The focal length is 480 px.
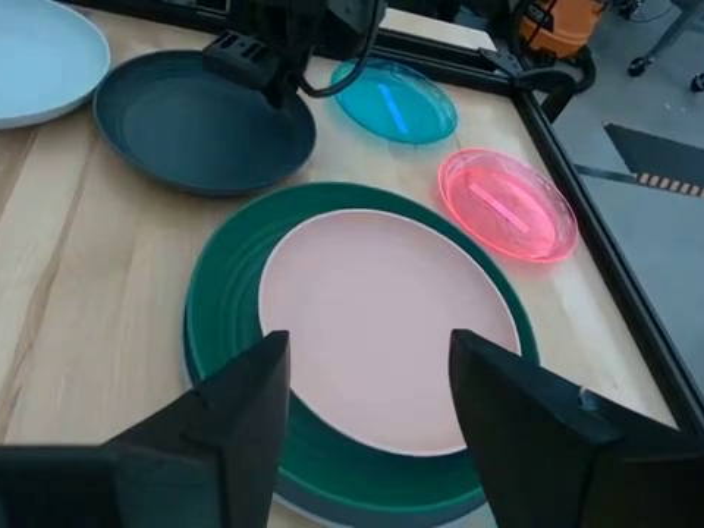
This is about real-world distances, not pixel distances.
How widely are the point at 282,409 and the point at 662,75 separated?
4407 mm

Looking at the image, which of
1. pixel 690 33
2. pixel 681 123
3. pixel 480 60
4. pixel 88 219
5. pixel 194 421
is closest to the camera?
pixel 194 421

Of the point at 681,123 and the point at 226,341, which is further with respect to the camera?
the point at 681,123

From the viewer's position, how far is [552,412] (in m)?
0.069

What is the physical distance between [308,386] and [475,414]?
0.722 ft

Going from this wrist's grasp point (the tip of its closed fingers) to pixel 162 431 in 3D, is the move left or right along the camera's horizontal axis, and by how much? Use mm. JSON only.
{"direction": "left", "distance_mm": 28}

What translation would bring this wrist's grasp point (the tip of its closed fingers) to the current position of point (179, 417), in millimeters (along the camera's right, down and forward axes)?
(-27, 1, -46)

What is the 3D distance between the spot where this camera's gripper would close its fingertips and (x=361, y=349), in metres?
0.233

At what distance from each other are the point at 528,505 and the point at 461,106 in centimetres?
60.5

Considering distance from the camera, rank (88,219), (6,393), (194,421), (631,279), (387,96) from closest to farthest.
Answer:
(194,421) → (6,393) → (88,219) → (631,279) → (387,96)

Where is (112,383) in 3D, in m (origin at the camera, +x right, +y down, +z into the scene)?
(-0.146, 0.073, 0.278)

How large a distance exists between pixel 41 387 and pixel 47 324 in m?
0.042

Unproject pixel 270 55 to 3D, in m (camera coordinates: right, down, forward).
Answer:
(-0.069, -0.176, 0.398)

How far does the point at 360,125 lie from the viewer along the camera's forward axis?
524 millimetres

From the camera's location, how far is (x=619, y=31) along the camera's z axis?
3913mm

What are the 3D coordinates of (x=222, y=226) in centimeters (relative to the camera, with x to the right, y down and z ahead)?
(-9.6, -2.7, 34.5)

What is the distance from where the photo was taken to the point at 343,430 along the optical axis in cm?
27.3

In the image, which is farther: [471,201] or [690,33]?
[690,33]

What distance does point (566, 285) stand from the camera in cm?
46.8

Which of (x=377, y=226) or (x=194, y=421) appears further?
(x=377, y=226)

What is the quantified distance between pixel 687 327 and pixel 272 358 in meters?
2.289

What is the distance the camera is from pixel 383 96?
22.44 inches

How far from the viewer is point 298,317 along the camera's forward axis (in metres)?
0.335

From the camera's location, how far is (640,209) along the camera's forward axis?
238.1 centimetres

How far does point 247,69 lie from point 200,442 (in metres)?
0.378

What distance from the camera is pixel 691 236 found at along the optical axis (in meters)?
2.369

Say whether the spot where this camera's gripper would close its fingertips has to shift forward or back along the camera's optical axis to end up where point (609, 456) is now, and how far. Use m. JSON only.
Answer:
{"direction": "back", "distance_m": 0.052}
